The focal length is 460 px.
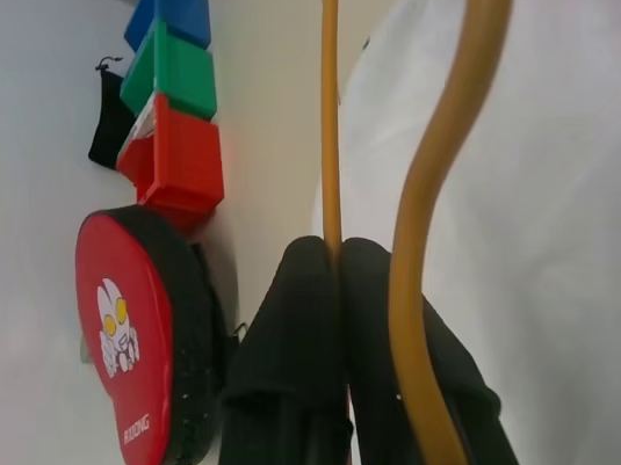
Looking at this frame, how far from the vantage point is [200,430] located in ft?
1.21

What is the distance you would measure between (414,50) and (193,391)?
29.4 centimetres

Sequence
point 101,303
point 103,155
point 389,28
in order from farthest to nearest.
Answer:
1. point 103,155
2. point 101,303
3. point 389,28

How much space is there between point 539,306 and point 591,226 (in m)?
0.04

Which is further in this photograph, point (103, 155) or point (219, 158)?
point (103, 155)

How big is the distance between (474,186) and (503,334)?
2.77 inches

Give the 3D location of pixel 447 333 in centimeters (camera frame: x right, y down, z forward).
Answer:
(1.9, 1.4, 6.6)

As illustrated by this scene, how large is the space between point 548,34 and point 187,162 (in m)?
0.35

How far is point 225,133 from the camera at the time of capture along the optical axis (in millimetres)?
498

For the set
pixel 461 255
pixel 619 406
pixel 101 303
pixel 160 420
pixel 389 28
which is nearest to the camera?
pixel 619 406

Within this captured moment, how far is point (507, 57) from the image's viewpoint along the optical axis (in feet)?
0.71

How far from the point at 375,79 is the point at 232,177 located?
225 mm

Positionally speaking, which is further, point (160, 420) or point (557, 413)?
point (160, 420)

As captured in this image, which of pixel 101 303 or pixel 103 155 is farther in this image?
pixel 103 155

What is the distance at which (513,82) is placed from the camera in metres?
0.21

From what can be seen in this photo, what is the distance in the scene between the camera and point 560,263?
18.9 cm

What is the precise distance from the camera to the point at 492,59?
57 mm

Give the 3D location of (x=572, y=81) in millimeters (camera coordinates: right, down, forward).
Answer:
(109, -63, 191)

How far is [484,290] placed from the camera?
0.703ft

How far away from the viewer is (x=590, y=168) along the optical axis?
0.18 meters

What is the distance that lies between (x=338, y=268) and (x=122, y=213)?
1.154 feet

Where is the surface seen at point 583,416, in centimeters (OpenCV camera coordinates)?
(10.4, 7.0, 17.8)

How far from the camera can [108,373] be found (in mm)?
435
